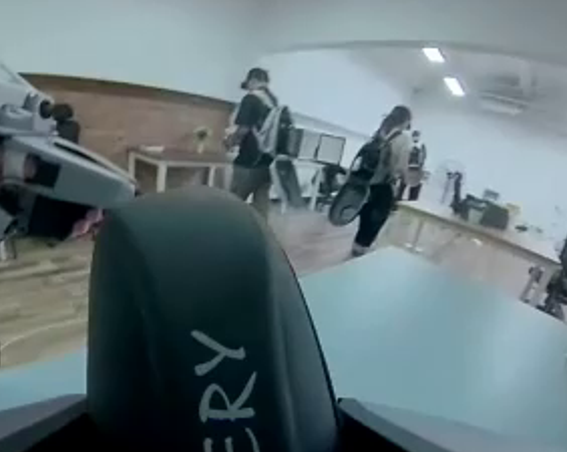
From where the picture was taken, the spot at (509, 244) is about 179.6 cm away.
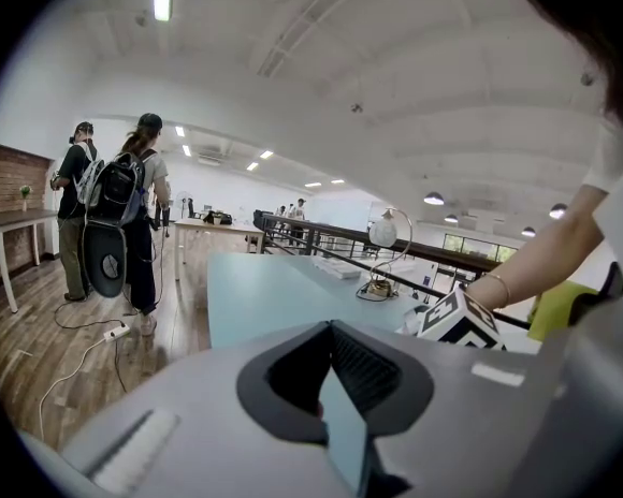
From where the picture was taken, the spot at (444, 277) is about 528.4 cm away.
